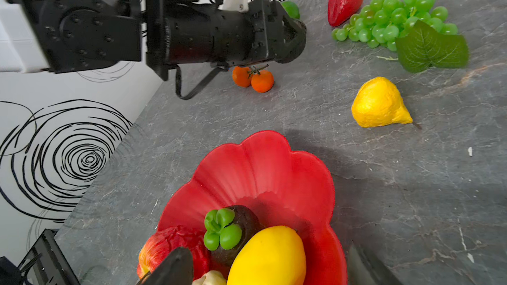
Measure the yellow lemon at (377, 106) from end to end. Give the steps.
True size: about 4.9 cm
Edge pixels: (365, 82), (386, 124)
Size in the image = sqrt((386 - 365)^2 + (124 - 82)^2) = 47 px
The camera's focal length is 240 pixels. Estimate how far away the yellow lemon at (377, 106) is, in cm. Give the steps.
Distance = focal length * true size / size in the image = 240 * 4.9 / 47 = 25.0 cm
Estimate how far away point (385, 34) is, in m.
0.305
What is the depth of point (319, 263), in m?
0.221
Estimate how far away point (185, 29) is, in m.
0.230
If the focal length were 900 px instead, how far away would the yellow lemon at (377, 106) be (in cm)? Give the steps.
Distance = focal length * true size / size in the image = 900 * 4.9 / 47 = 93.8 cm
